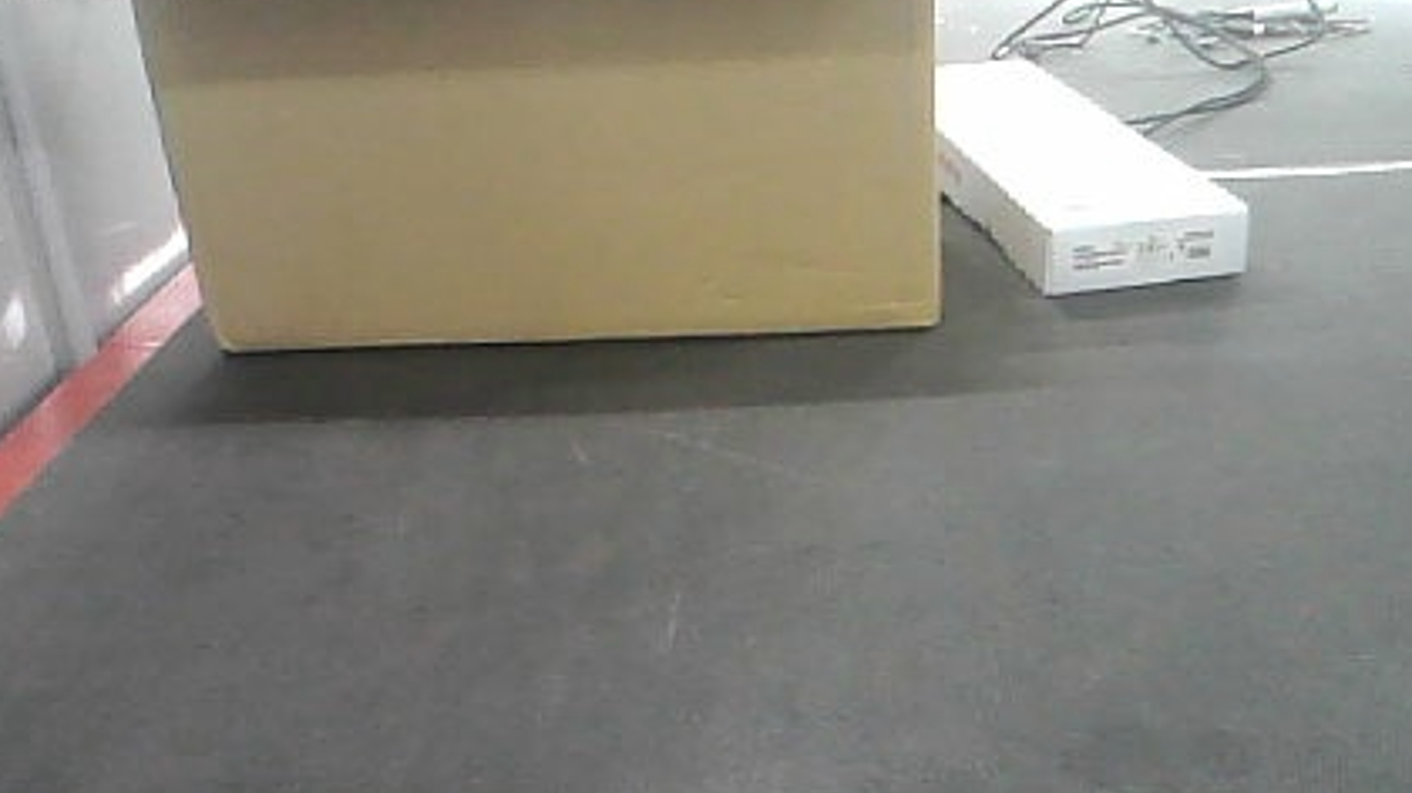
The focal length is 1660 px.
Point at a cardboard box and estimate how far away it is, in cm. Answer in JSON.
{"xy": [559, 129], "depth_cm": 97.3}
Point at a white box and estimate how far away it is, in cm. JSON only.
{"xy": [1067, 186], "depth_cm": 115.8}
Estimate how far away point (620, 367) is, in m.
1.005
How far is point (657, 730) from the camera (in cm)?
63.0
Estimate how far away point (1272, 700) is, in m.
0.631
